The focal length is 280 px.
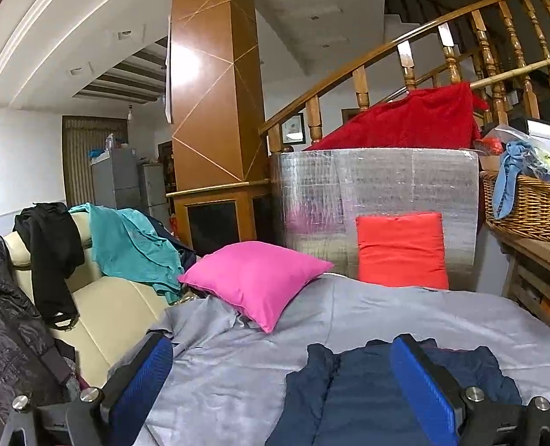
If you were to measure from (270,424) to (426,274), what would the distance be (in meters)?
0.84

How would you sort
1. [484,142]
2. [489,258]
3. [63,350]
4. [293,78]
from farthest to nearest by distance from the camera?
[293,78]
[489,258]
[484,142]
[63,350]

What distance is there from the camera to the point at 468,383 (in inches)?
13.86

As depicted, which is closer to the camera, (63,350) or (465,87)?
(63,350)

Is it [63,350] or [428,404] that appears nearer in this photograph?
[428,404]

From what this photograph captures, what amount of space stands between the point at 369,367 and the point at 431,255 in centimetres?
71.8

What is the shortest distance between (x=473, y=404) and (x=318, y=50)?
15.378ft

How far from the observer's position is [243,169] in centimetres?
117.1

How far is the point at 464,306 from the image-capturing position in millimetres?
715

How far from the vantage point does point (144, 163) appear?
15.418ft

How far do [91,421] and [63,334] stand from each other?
26.19 inches

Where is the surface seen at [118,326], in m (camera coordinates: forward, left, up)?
(0.646, 0.445, -0.276)

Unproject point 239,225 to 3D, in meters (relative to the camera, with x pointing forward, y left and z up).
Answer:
(1.206, 0.153, -0.011)

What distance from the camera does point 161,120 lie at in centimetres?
503.4

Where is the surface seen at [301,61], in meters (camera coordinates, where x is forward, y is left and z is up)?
(3.979, -0.423, 2.677)

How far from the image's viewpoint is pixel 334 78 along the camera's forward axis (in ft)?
3.90

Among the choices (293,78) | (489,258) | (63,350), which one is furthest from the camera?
(293,78)

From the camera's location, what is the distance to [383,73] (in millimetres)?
3600

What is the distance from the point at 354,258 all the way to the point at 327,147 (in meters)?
0.54

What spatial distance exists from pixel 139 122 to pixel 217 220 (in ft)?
15.92

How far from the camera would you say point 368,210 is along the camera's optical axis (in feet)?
3.95

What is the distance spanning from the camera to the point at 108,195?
3888 mm

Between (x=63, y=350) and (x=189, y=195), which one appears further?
(x=189, y=195)
